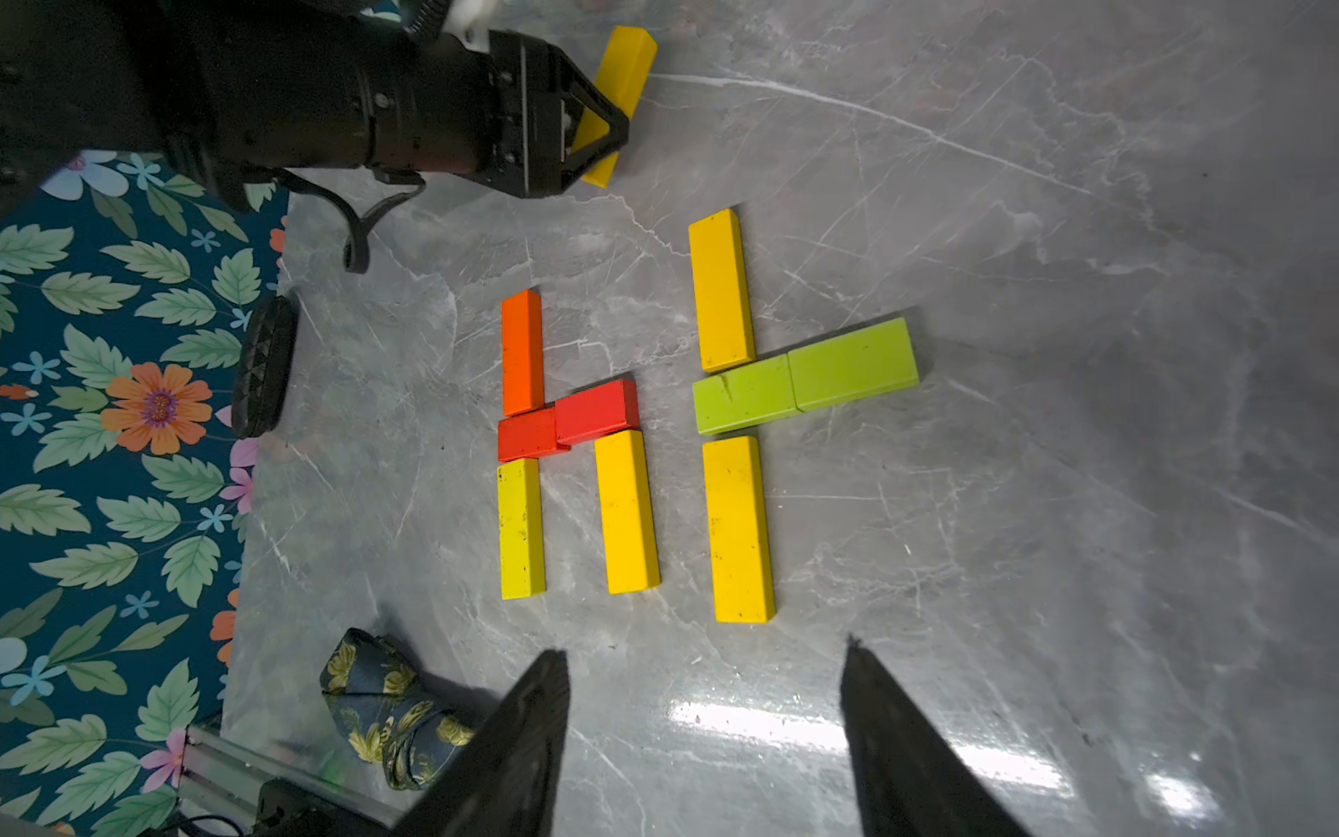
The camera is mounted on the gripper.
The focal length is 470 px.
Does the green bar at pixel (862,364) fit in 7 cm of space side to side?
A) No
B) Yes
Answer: B
